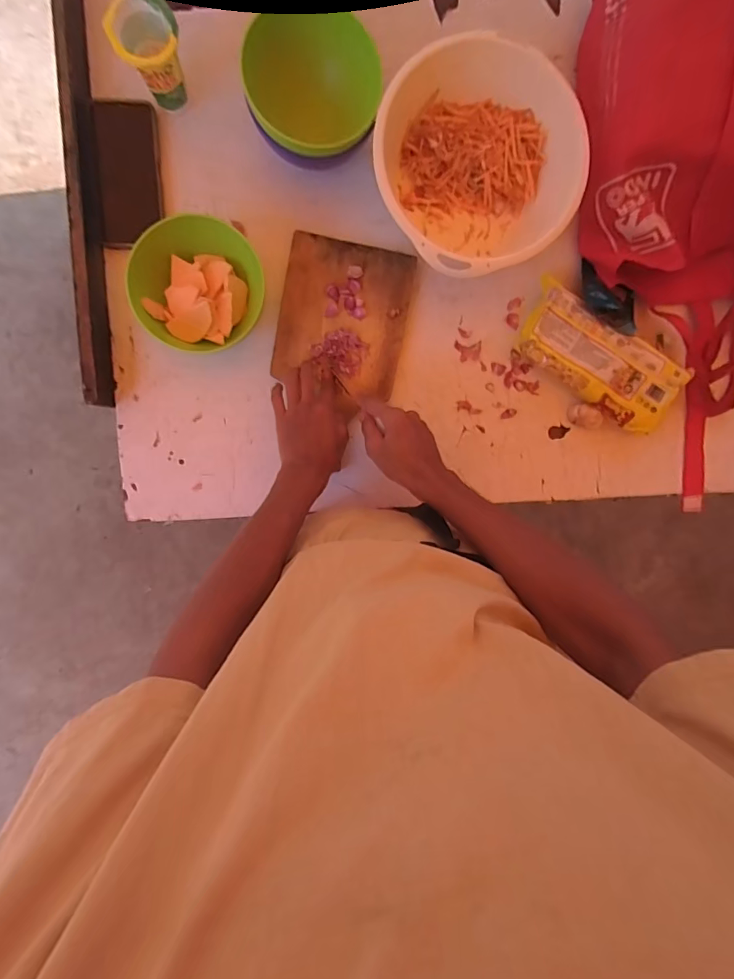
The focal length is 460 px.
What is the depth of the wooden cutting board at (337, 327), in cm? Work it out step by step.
Edges: (385, 250), (349, 415)
True size ≈ 22.1 cm
Size in pixels = √((385 − 349)² + (415 − 250)²) = 169 px
Depth = focal length × true size / size in pixels = 460 × 22.1 / 169 = 60.2 cm
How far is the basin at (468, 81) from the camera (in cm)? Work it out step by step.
Edges: (477, 31), (477, 277)
True size ≈ 29.6 cm
Size in pixels = 277 − 31 = 246 px
Depth = focal length × true size / size in pixels = 460 × 29.6 / 246 = 55.3 cm
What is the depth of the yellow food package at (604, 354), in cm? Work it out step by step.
Edges: (531, 312), (670, 408)
True size ≈ 22.8 cm
Size in pixels = √((670 − 531)² + (408 − 312)²) = 169 px
Depth = focal length × true size / size in pixels = 460 × 22.8 / 169 = 62.1 cm
